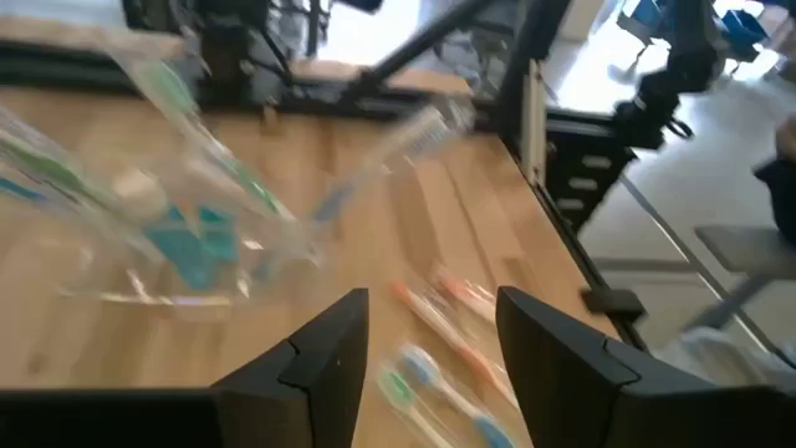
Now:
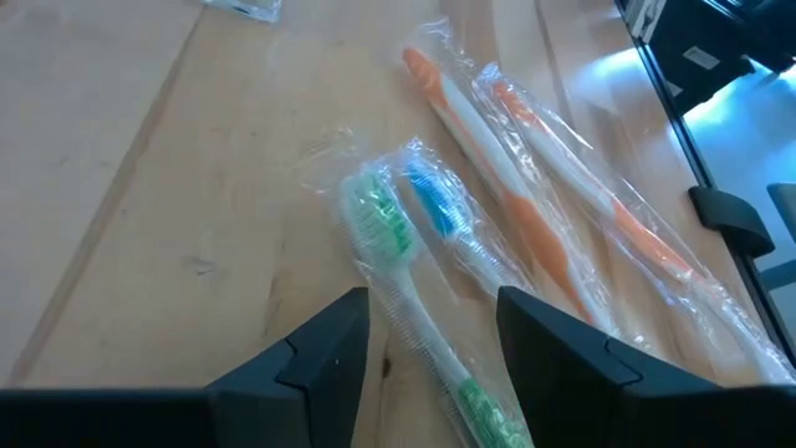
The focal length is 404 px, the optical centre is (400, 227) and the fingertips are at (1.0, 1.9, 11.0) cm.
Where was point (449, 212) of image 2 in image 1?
[426, 369]
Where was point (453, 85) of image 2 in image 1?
[415, 295]
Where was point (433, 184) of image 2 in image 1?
[415, 358]
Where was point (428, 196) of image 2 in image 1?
[414, 367]
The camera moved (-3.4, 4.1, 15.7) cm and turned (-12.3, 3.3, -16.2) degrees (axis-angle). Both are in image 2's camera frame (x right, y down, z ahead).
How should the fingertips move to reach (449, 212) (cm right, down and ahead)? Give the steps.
Same point in image 1: (426, 369)
Lens distortion: small
Corrected for the turn = (426, 369) rotated by (12.3, -3.3, 16.2) degrees = (375, 276)
Shift in x = 375 - 449 = -74 px
Pixels from centre = 375 - 400 = -25 px
Depth = (focal length * move right - pixels from centre * move ahead) / shift = (404 * (-3.4) - (-25) * 15.7) / (-74) = (-1373.6 - (-392.5)) / (-74) = -981.1 / (-74) = 13.3 cm
Right of the camera = (x - centre x) * depth / focal length = (449 - 400) * 13.3 / 404 = 1.6 cm
Down from the camera = (y - centre y) * depth / focal length = (212 - 227) * 13.3 / 404 = -0.5 cm
Offset = (right, down, depth) - fingertips = (1.6, -0.5, 13.3) - (1.0, 1.9, 11.0) = (0.6, -2.4, 2.3) cm
Between the fingers? no
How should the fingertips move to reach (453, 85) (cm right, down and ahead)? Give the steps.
Same point in image 1: (415, 295)
Lens distortion: small
Corrected for the turn = (415, 295) rotated by (12.3, -3.3, 16.2) degrees = (385, 207)
Shift in y = 207 - 85 = 122 px
Pixels from centre = 207 - 227 = -20 px
Depth = (focal length * move down - pixels from centre * move ahead) / shift = (404 * 4.1 - (-20) * 15.7) / 122 = (1656.4 - (-314)) / 122 = 1970.4 / 122 = 16.2 cm
Right of the camera = (x - centre x) * depth / focal length = (453 - 400) * 16.2 / 404 = 2.1 cm
Down from the camera = (y - centre y) * depth / focal length = (85 - 227) * 16.2 / 404 = -5.7 cm
Offset = (right, down, depth) - fingertips = (2.1, -5.7, 16.2) - (1.0, 1.9, 11.0) = (1.1, -7.6, 5.2) cm
Between the fingers? no
